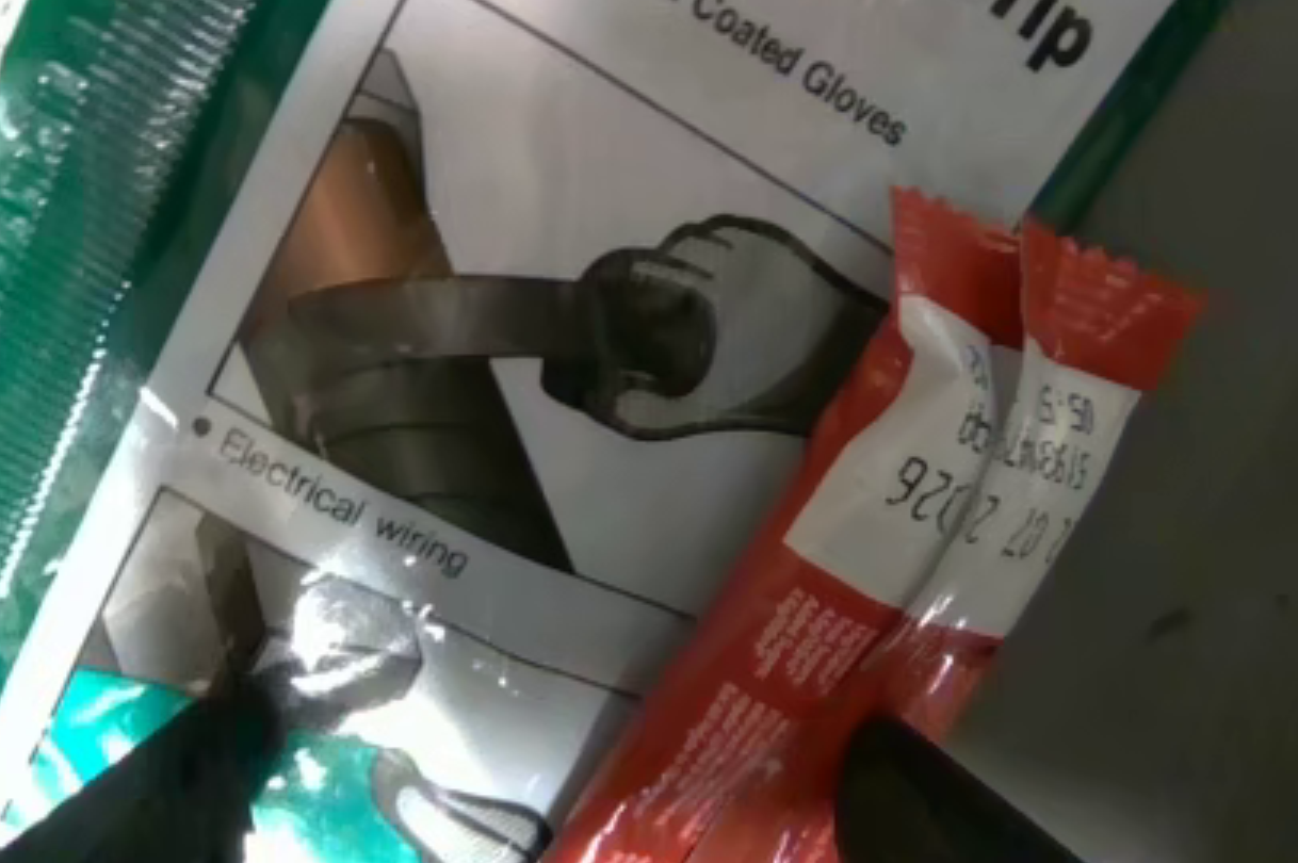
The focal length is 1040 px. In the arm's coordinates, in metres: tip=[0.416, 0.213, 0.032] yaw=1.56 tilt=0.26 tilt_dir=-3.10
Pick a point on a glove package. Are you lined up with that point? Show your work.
Glove package: pixel (404, 308)
Spot straight below the gripper: (542, 761)
Error right in the image ≈ -0.011 m
Error up in the image ≈ 0.043 m
Image right, in the arm's axes = (cos(yaw), sin(yaw)) = (cos(1.56), sin(1.56)) = (0.011, 1.000)
Image up, in the arm's axes = (-sin(yaw), cos(yaw)) = (-1.000, 0.011)
Move = error right × image right + error up × image up = -0.011 × (0.011, 1.000) + 0.043 × (-1.000, 0.011) = (-0.043, -0.011) m
Target = tip + move = (0.416, 0.213) + (-0.043, -0.011) = (0.373, 0.202) m
Distance to move = √((-0.043)² + (-0.011)²) = 0.044 m
Lined up (within 0.02 m)? 0.044 ≥ 0.02, so no
